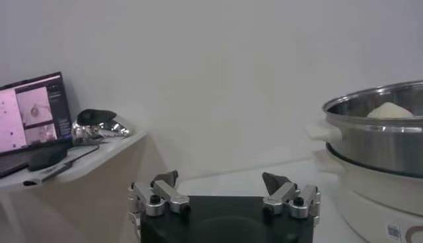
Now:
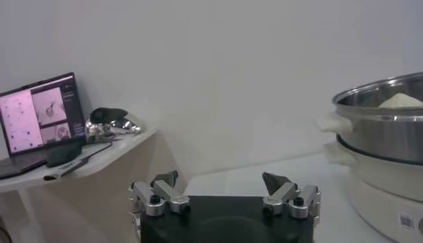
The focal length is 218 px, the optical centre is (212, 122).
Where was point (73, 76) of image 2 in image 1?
[60, 75]
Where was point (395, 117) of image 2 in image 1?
[384, 128]
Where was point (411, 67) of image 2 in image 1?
[399, 75]
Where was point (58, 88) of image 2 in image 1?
[44, 88]
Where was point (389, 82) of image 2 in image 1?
[378, 91]
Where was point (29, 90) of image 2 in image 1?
[13, 89]
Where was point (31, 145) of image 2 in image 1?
[14, 146]
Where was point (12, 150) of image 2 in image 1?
out of view
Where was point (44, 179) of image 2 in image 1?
[24, 184]
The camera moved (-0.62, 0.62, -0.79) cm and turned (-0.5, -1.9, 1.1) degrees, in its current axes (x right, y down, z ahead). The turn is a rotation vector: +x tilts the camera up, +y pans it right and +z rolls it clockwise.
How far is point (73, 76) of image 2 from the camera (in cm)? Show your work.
Same point in image 1: (60, 75)
Lens distortion: small
With the camera's turn undone = (60, 75) rotated by (0.5, 1.9, -1.1) degrees = (69, 77)
Parallax in x = 69 − 73 = -4 px, too small to triangulate
Estimated depth ≈ 74.3 cm
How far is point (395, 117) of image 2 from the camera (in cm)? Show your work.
Same point in image 1: (384, 128)
Lens distortion: small
With the camera's turn undone = (384, 128) rotated by (0.5, 1.9, -1.1) degrees = (396, 123)
Parallax in y = 123 − 117 = 6 px, too small to triangulate
Estimated depth ≈ 26.2 cm
